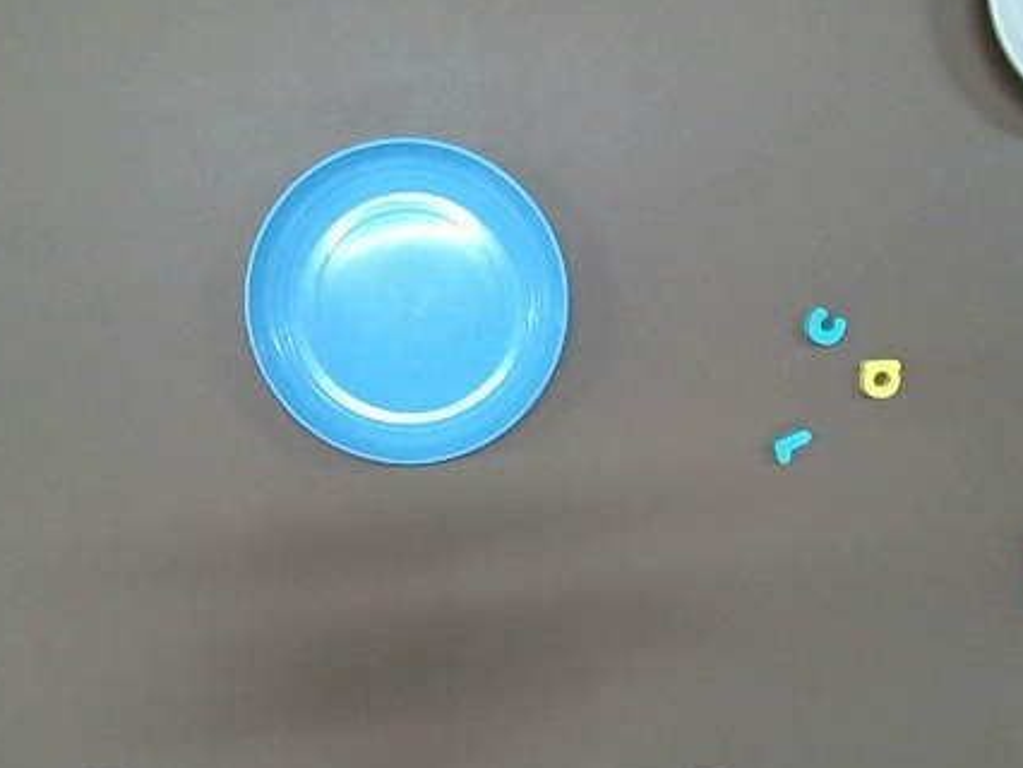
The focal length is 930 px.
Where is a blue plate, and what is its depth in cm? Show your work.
Position in the image: (404, 270)
Opposite edges: (407, 140), (407, 462)
Span in the image = 462 - 140 = 322 px
Real span ≈ 19.7 cm
Distance from the camera = focal length * real span / span in the image = 930 * 19.7 / 322 = 56.9 cm
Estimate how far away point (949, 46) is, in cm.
58.2
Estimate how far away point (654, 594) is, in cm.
63.4
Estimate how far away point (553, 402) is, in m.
0.609
